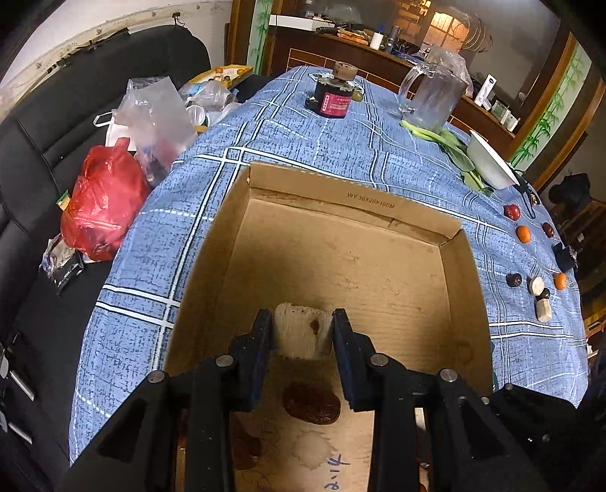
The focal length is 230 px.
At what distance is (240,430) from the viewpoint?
0.10 meters

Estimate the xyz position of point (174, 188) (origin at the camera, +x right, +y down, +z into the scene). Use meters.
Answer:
(-0.112, -0.058, 0.176)

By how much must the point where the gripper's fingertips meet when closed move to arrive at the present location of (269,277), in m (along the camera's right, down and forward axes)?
(-0.022, -0.020, 0.025)

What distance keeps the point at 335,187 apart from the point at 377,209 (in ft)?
0.13

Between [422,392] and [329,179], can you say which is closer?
[422,392]

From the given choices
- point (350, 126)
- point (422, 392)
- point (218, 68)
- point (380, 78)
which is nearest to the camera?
point (422, 392)

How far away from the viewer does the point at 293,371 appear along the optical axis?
12.6cm

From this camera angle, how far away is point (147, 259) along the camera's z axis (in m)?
0.14

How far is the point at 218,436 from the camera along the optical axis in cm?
4.3

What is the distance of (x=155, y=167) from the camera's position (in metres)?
0.47

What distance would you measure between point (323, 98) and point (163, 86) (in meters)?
0.47

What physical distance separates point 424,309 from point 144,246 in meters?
0.22

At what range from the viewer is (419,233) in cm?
19.9

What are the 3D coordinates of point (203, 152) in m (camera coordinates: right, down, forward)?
(-0.097, -0.100, 0.198)

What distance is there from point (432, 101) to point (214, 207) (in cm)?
40.3

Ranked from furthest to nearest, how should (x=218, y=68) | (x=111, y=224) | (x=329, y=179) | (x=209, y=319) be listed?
(x=218, y=68) > (x=111, y=224) > (x=329, y=179) > (x=209, y=319)

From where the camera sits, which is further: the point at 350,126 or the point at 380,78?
the point at 380,78

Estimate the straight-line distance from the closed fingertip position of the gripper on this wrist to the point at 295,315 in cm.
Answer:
2.4

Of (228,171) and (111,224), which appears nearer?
(228,171)

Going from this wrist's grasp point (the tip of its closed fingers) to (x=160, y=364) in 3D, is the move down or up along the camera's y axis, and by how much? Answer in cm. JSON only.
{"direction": "down", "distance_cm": 2.9}

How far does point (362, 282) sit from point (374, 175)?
0.13 metres

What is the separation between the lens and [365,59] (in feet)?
2.14

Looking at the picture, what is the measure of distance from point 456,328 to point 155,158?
2.114 feet

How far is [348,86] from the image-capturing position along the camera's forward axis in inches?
10.58

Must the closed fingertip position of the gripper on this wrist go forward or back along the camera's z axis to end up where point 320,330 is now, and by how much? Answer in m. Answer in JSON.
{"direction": "back", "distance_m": 0.024}

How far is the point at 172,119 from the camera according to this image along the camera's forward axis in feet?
1.43

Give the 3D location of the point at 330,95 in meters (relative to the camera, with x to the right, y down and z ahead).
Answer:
(0.040, -0.224, 0.271)
